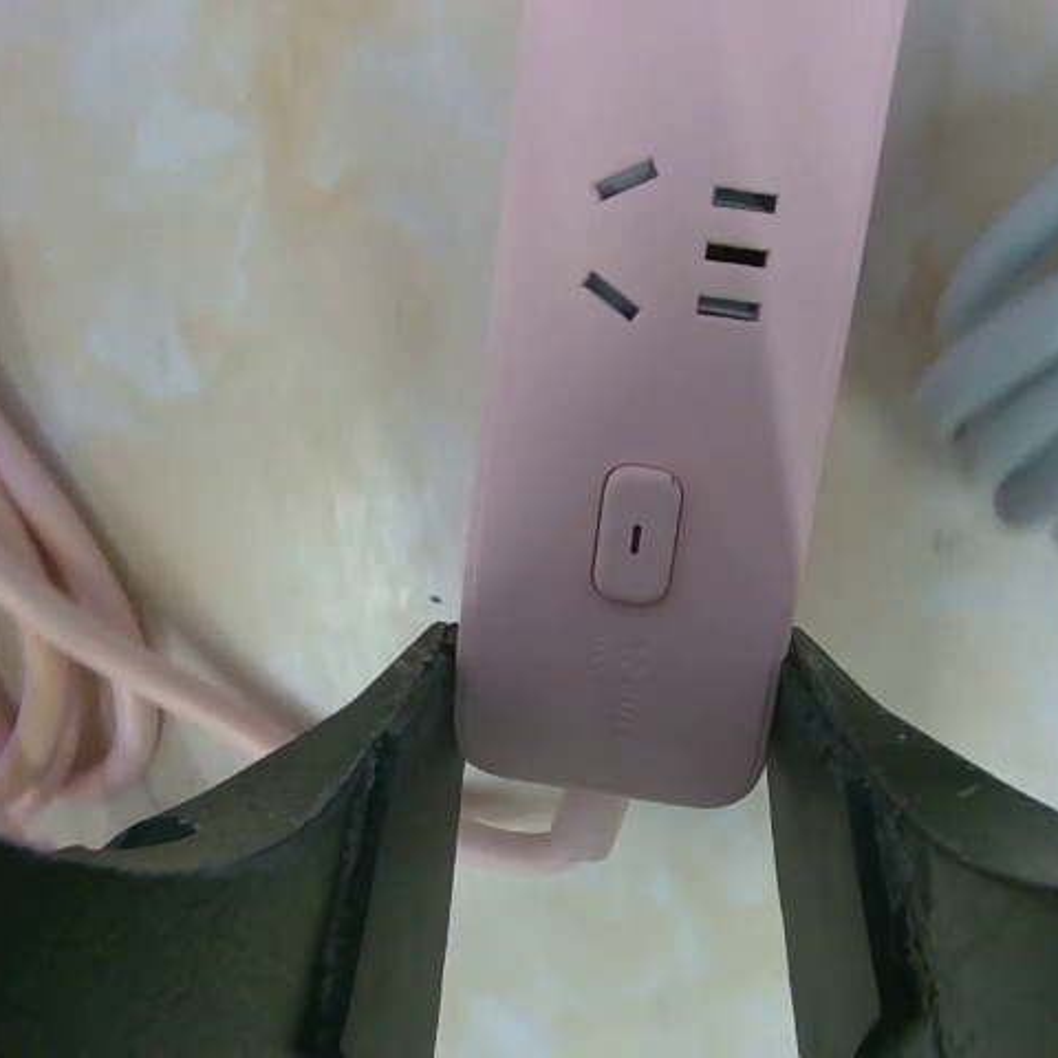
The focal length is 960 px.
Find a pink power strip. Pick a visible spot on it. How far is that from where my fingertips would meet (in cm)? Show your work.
Where the fingertips would meet: at (619, 653), depth ≈ 14.9 cm
Pink power strip: at (704, 104), depth ≈ 10.8 cm
Forward = object depth − fingertip depth = 10.8 − 14.9 = -4.1 cm
Right of the fingertips ≈ 1.0 cm
Down from the fingertips ≈ -6.8 cm
Total distance = √(forward² + right² + down²) = √((-4.1)² + 1.0² + (-6.8)²) = 8.0 cm
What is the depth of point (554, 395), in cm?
11.6
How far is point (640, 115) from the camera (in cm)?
10.9
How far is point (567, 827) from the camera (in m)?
0.15
